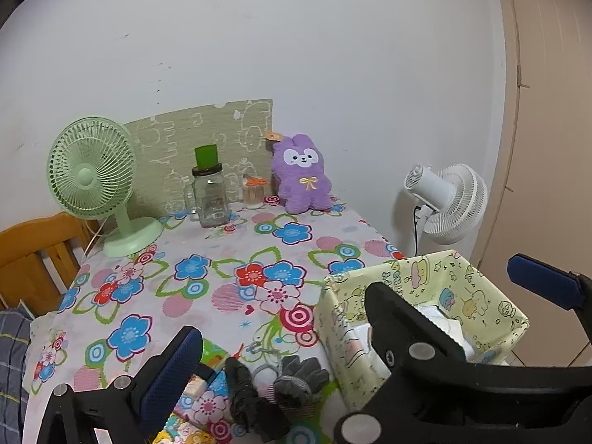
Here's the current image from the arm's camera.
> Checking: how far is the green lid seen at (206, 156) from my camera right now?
About 49.3 centimeters
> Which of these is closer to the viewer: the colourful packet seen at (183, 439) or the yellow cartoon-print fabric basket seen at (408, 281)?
The colourful packet
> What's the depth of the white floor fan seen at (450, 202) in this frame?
About 70.7 centimeters
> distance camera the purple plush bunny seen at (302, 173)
About 59.6 centimeters
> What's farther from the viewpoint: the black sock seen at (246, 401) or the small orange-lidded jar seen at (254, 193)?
The small orange-lidded jar
